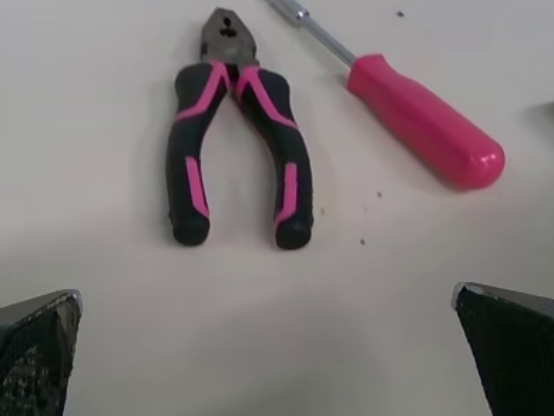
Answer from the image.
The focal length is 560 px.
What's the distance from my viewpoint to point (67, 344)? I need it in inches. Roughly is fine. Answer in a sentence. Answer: It's about 4 inches away.
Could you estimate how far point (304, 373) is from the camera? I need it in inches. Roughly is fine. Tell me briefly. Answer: Close to 6 inches.
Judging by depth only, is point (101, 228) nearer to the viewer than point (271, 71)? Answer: yep
